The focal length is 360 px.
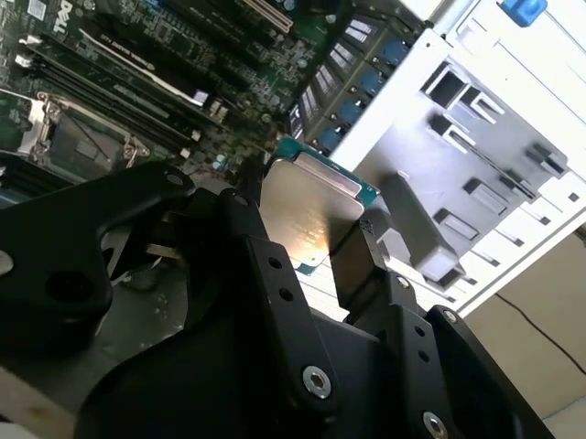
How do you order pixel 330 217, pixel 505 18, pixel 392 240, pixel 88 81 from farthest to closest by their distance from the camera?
1. pixel 392 240
2. pixel 88 81
3. pixel 505 18
4. pixel 330 217

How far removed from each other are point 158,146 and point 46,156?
111 millimetres

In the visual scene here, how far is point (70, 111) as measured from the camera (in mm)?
327

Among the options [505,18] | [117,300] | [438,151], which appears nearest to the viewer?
[505,18]

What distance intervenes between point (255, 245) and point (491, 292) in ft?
1.714

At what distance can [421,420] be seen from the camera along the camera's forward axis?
67mm

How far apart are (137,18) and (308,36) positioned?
0.140 m

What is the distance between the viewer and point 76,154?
0.349m

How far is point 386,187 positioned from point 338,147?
0.212 m

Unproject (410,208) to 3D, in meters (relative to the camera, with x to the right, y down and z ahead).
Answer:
(0.112, -0.009, 0.342)

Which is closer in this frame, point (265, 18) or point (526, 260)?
point (265, 18)

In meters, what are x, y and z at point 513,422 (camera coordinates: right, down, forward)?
(0.051, 0.047, 0.083)

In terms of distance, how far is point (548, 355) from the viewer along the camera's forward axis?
6.495 feet

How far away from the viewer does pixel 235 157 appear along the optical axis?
0.360 m

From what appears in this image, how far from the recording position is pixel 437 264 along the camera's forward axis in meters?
0.286

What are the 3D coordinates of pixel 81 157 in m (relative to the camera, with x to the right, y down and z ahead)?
(-0.206, -0.060, 0.351)

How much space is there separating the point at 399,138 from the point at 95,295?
0.357 metres

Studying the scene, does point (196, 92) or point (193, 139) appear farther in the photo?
point (193, 139)

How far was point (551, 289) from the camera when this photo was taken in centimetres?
166.9

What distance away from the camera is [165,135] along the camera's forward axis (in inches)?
13.43

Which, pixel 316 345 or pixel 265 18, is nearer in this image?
pixel 316 345

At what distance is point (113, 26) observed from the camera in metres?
0.294

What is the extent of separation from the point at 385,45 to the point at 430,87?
0.412ft
